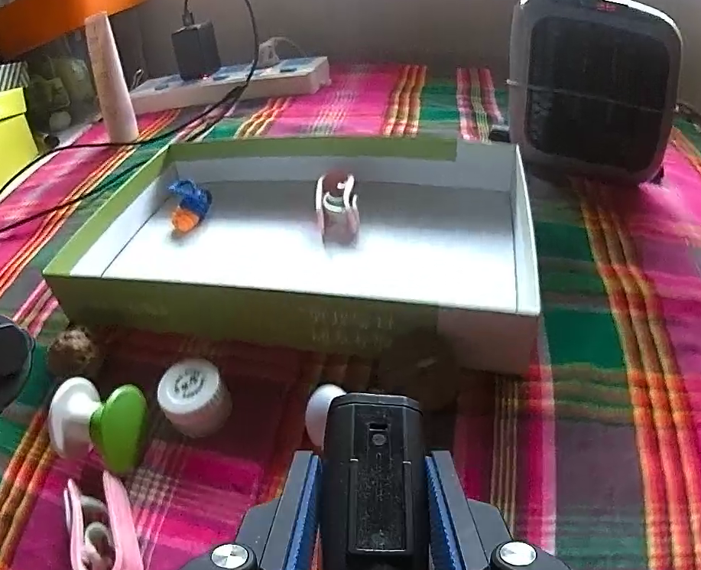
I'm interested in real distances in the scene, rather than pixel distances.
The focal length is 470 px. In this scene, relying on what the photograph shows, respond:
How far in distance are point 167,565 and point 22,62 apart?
633mm

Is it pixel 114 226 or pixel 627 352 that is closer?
pixel 627 352

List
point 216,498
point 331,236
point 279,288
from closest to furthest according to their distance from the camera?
point 216,498, point 279,288, point 331,236

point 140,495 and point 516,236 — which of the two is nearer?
point 140,495

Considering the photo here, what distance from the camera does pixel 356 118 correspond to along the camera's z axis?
1.343 feet

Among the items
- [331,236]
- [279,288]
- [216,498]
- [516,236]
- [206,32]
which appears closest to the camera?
[216,498]

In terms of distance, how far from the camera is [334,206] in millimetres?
266

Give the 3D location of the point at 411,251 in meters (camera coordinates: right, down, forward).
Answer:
(0.032, -0.018, 0.248)

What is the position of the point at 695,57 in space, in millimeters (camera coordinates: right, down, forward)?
(471, -342, 471)

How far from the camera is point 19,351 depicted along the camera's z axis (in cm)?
14.9

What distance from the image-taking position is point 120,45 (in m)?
0.603

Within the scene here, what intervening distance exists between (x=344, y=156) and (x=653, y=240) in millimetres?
203

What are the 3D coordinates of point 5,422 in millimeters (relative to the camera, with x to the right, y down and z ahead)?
(-178, 63, 186)

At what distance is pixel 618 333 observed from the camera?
7.67 inches

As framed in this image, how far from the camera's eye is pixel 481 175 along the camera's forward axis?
282 mm

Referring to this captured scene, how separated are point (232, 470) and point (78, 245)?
0.542 feet

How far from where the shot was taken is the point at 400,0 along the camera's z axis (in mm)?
553

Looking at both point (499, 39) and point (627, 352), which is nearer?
point (627, 352)

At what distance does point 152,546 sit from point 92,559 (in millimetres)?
24

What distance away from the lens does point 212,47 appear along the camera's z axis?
0.504 m

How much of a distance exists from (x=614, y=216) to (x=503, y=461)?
0.195 m

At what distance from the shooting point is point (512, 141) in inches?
12.58

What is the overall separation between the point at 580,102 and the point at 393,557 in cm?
29.1
